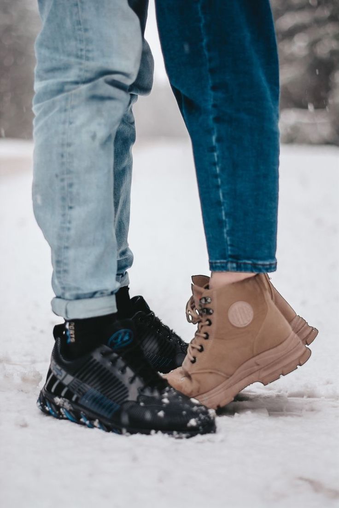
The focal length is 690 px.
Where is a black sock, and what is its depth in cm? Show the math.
Location: (86, 334)
Edge pixels: (66, 350), (115, 313)
Span in the image = sqrt((115 - 66)**2 + (350 - 313)**2) = 61 px
True span ~ 9.7 cm
Distance from the camera = focal length * true span / span in the image = 690 * 9.7 / 61 = 109.7 cm
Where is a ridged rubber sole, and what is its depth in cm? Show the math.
Location: (101, 423)
Edge pixels: (37, 403), (213, 432)
Span in the image = sqrt((213 - 37)**2 + (432 - 403)**2) = 178 px
True span ~ 28.3 cm
Distance from the camera = focal length * true span / span in the image = 690 * 28.3 / 178 = 109.7 cm
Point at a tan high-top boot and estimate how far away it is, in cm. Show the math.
Location: (236, 343)
Edge pixels: (189, 395), (274, 303)
Span in the image = sqrt((274 - 189)**2 + (395 - 303)**2) = 125 px
True span ~ 20.9 cm
Distance from the camera = focal length * true span / span in the image = 690 * 20.9 / 125 = 115.4 cm
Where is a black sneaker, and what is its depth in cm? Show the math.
Location: (118, 389)
Edge pixels: (50, 365), (214, 424)
Span in the image = sqrt((214 - 50)**2 + (424 - 365)**2) = 174 px
True span ~ 27.2 cm
Distance from the camera = focal length * true span / span in the image = 690 * 27.2 / 174 = 107.9 cm
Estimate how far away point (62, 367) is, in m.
1.12
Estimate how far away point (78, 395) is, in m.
1.09
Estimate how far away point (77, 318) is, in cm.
109.0
